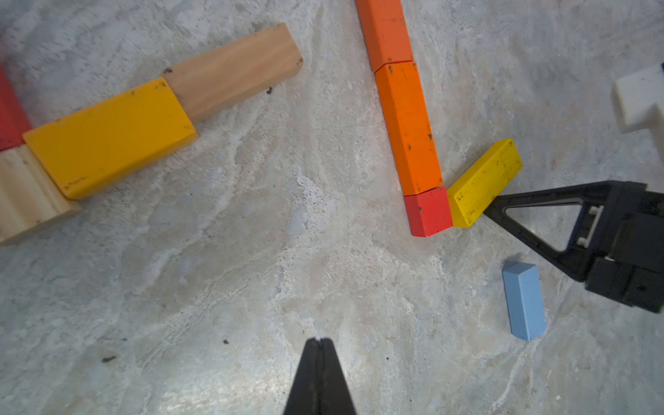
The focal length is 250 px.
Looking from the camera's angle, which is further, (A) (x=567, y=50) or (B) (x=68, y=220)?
(A) (x=567, y=50)

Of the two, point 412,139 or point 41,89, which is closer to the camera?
point 41,89

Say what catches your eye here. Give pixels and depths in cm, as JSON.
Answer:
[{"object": "blue block", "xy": [523, 301], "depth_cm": 24.0}]

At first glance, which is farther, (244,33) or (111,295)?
(244,33)

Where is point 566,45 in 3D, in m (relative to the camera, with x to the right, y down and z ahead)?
(0.273, -0.177, 0.308)

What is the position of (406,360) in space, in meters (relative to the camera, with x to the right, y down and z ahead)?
(0.056, 0.110, 0.199)

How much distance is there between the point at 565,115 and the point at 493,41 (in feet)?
0.443

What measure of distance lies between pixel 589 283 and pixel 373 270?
134 mm

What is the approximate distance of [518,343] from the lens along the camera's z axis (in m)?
0.259

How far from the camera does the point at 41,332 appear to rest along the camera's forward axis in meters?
0.110

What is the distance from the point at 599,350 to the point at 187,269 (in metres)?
0.463

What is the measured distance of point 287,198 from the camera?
16.1 centimetres

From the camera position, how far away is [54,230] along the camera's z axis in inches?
4.43

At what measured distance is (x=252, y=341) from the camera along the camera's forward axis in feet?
0.493

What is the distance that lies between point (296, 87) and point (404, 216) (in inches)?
4.66

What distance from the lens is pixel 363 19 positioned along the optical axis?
0.595 ft

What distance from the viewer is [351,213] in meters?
0.181

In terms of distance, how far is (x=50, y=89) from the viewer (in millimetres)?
112
